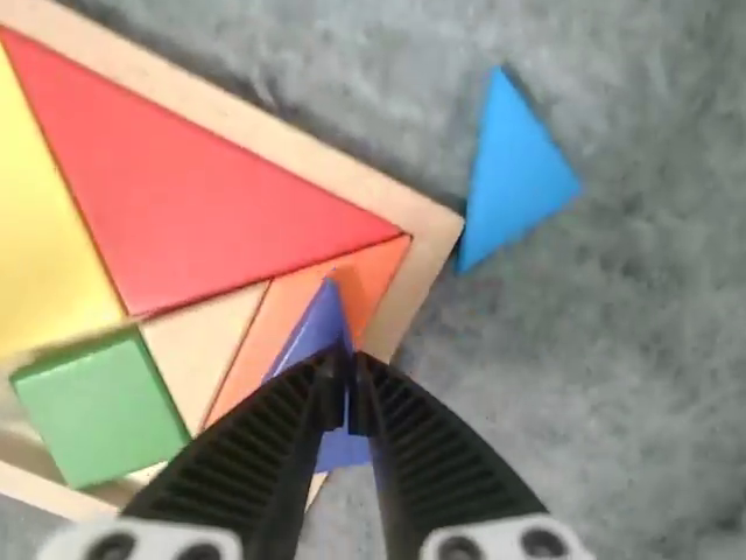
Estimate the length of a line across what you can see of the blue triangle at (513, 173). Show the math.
Physical size ≈ 2.5 cm
Opposite edges: (472, 167), (579, 184)
Apparent size = sqrt((579 - 472)^2 + (184 - 167)^2) = 108 px
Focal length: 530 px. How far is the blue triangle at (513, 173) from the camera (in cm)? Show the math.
Depth = focal length * physical size / apparent size = 530 * 2.5 / 108 = 12.3 cm
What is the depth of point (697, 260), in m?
0.135
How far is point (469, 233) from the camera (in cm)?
12.5
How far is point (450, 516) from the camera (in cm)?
8.0
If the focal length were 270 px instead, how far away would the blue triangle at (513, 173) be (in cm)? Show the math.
Depth = focal length * physical size / apparent size = 270 * 2.5 / 108 = 6.2 cm
